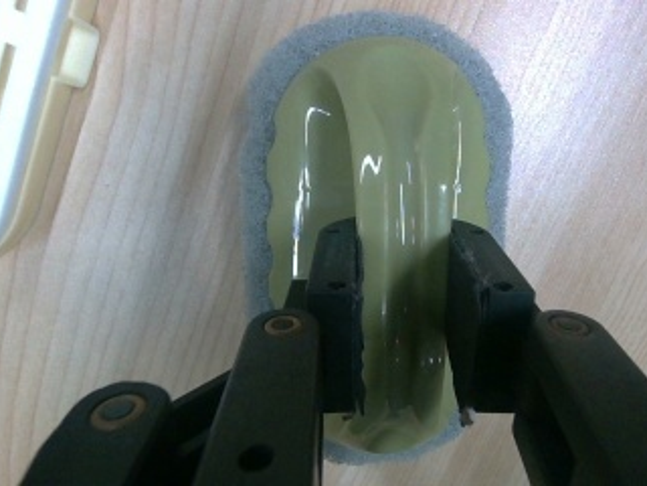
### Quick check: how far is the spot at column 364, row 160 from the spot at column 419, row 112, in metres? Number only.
0.017

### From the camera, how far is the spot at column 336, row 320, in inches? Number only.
3.0

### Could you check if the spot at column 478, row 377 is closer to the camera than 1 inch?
No.

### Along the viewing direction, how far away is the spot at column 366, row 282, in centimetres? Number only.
9.4

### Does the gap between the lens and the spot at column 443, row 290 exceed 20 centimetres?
No.

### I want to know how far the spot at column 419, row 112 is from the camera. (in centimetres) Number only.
9.7

